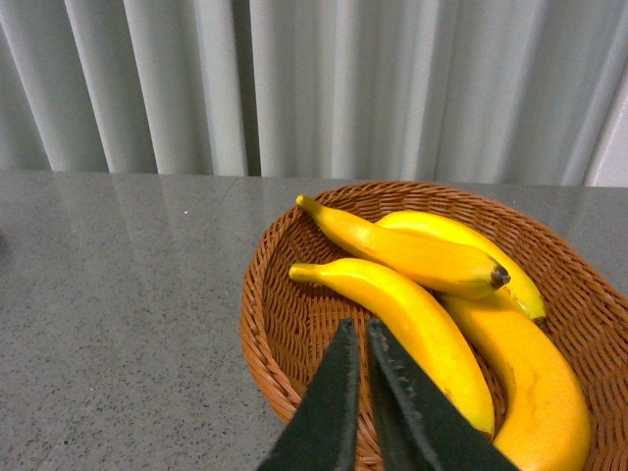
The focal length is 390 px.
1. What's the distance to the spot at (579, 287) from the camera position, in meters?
0.289
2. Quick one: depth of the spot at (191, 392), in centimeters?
27.3
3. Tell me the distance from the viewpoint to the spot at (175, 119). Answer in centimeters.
62.1
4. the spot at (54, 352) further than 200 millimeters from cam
Yes
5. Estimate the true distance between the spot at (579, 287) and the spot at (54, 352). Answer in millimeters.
404
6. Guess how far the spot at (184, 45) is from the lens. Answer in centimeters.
58.6
